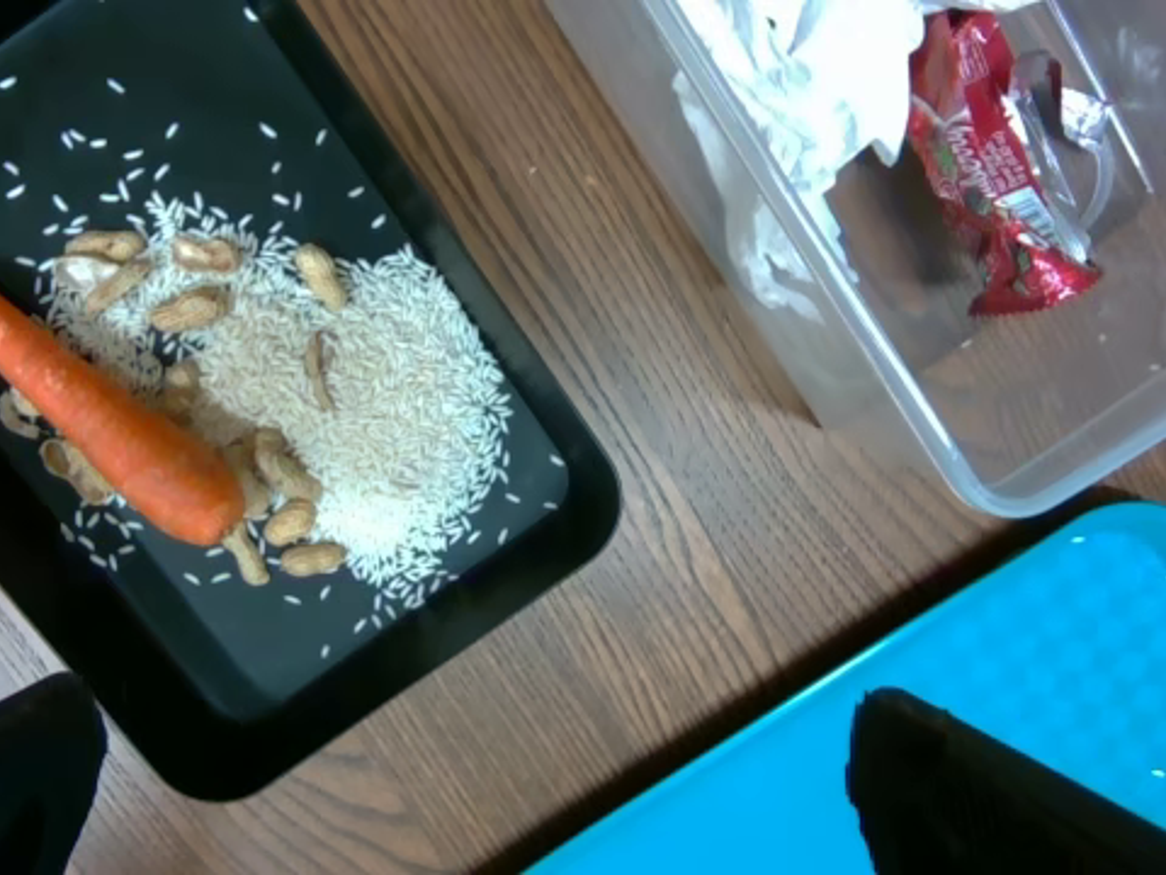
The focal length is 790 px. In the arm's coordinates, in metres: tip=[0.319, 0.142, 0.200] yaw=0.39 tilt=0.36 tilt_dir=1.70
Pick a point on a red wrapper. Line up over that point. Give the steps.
Red wrapper: at (1028, 244)
Going straight down, the gripper lands at: (426, 472)
Error right in the picture ~ 0.185 m
Error up in the picture ~ 0.080 m
Picture right, in the arm's axes = (cos(yaw), sin(yaw)) = (cos(0.39), sin(0.39)) = (0.925, 0.380)
Picture up, in the arm's axes = (-sin(yaw), cos(yaw)) = (-0.380, 0.925)
Move = error right * picture right + error up * picture up = 0.185 * (0.925, 0.380) + 0.080 * (-0.380, 0.925) = (0.141, 0.144) m
Target = tip + move = (0.319, 0.142) + (0.141, 0.144) = (0.460, 0.286) m
Length of the move = sqrt(0.141**2 + 0.144**2) = 0.202 m
Lined up to begin with (within 0.02 m)? 0.202 >= 0.02, so no
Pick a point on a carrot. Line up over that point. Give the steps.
Carrot: at (171, 475)
Going straight down, the gripper lands at: (426, 472)
Error right in the picture ~ -0.086 m
Error up in the picture ~ 0.004 m
Picture right, in the arm's axes = (cos(yaw), sin(yaw)) = (cos(0.39), sin(0.39)) = (0.925, 0.380)
Picture up, in the arm's axes = (-sin(yaw), cos(yaw)) = (-0.380, 0.925)
Move = error right * picture right + error up * picture up = -0.086 * (0.925, 0.380) + 0.004 * (-0.380, 0.925) = (-0.081, -0.029) m
Target = tip + move = (0.319, 0.142) + (-0.081, -0.029) = (0.238, 0.113) m
Length of the move = sqrt((-0.081)**2 + (-0.029)**2) = 0.086 m
Lined up to begin with (within 0.02 m)? 0.086 >= 0.02, so no
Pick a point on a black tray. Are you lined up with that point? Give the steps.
Black tray: at (219, 730)
Going straight down, the gripper lands at: (426, 472)
Error right in the picture ~ -0.080 m
Error up in the picture ~ -0.101 m
Picture right, in the arm's axes = (cos(yaw), sin(yaw)) = (cos(0.39), sin(0.39)) = (0.925, 0.380)
Picture up, in the arm's axes = (-sin(yaw), cos(yaw)) = (-0.380, 0.925)
Move = error right * picture right + error up * picture up = -0.080 * (0.925, 0.380) + (-0.101) * (-0.380, 0.925) = (-0.036, -0.124) m
Target = tip + move = (0.319, 0.142) + (-0.036, -0.124) = (0.283, 0.018) m
Length of the move = sqrt((-0.036)**2 + (-0.124)**2) = 0.129 m
Lined up (within 0.02 m)? 0.129 >= 0.02, so no
